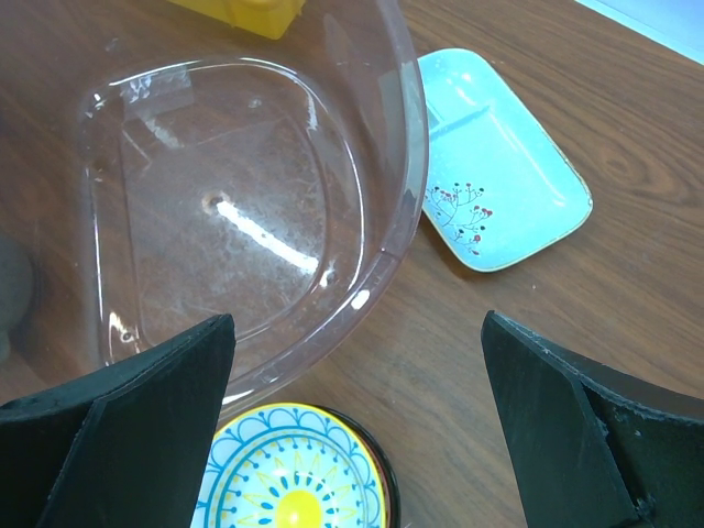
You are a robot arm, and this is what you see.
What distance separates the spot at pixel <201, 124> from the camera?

0.437 meters

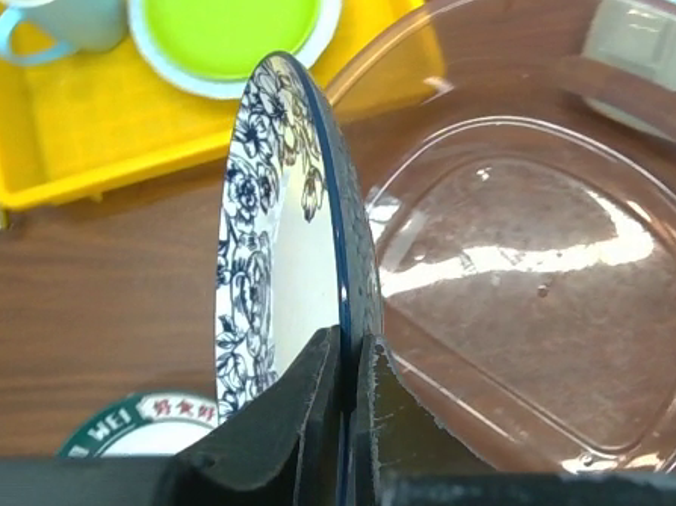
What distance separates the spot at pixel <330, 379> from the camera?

0.107 meters

